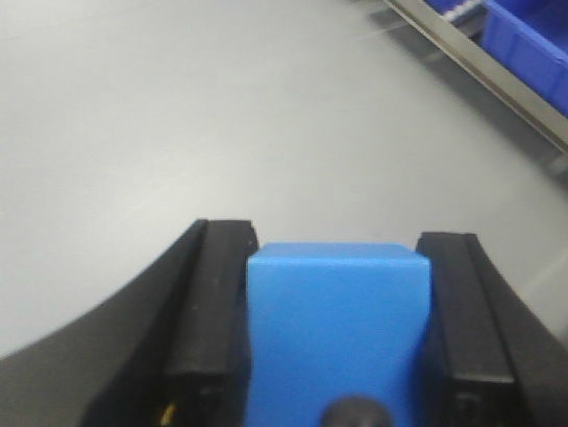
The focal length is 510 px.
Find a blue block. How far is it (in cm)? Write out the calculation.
Position in the image: (339, 333)
Opposite edges: (249, 333), (423, 336)
Size in the image = sqrt((423 - 249)^2 + (336 - 333)^2) = 174 px
Physical size ≈ 3.5 cm
Depth = focal length * physical size / size in the image = 510 * 3.5 / 174 = 10.3 cm
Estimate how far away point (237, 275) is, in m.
0.107
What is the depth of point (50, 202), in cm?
131.5
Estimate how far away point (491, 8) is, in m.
1.202
